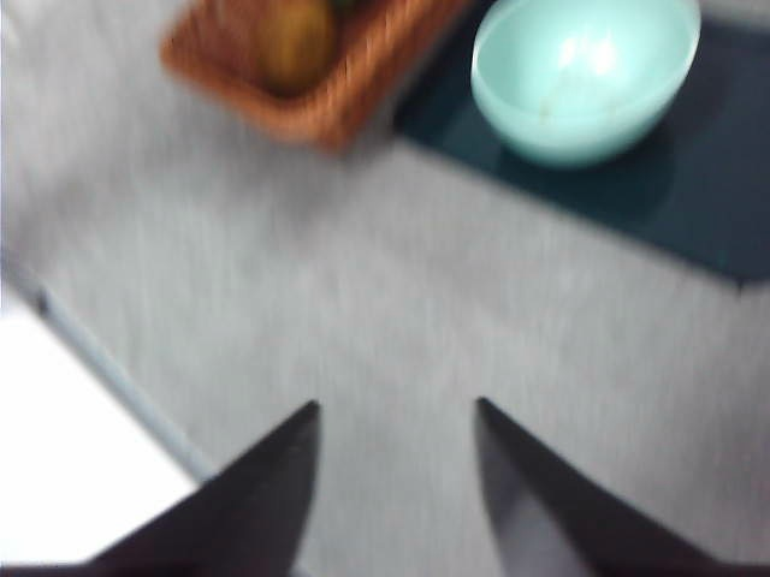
Q1. Compute the lateral displacement of the teal-green bowl seen at (573, 78) from the center of the fingertips. In centimeters, please. Tell me briefly.
A1. That's 12.0 centimetres to the right.

Q2. What side-to-side motion aligns the claw with the dark tray seen at (688, 192) in centimeters? Tell me briefly.
A2. From here, 16.9 centimetres to the right.

Q3. how much further does the gripper need to advance to be level with the dark tray seen at (688, 192)
In centimeters, please. Tell me briefly.
A3. That'd be 20.7 centimetres.

Q4. How far forward along the gripper's pointing direction does the teal-green bowl seen at (573, 78) sit relative to the gripper's fingertips in centimeters? Tell me briefly.
A4. 28.7 centimetres forward.

